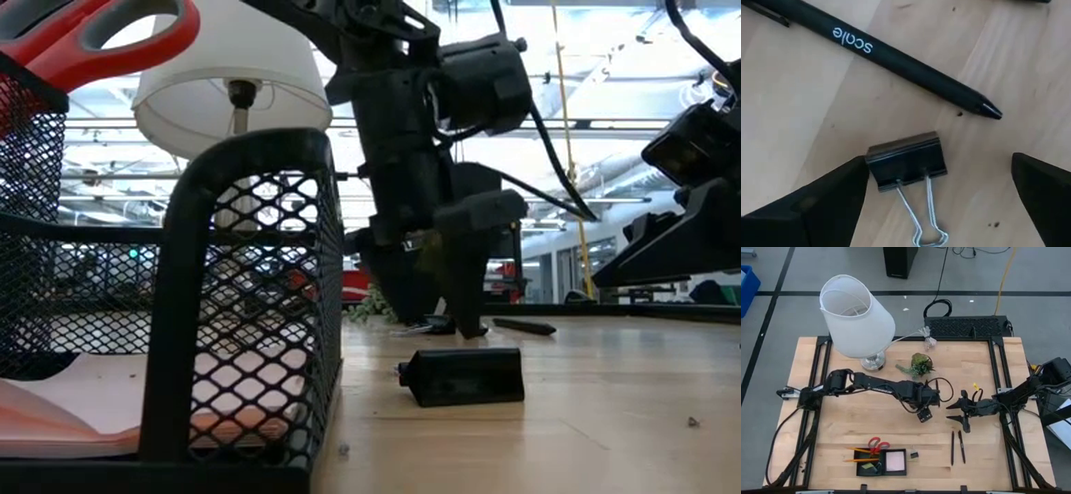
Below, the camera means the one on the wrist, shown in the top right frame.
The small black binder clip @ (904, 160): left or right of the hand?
Left.
